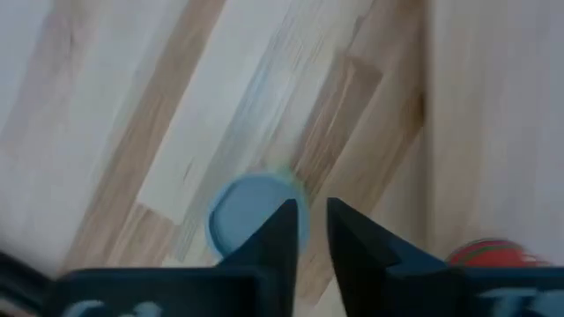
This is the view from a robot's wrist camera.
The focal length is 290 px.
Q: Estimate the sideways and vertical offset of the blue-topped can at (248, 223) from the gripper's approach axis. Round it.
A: 3cm to the left and 5cm down
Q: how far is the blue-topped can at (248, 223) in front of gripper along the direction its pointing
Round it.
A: 7cm
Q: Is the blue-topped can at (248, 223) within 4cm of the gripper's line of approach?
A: no
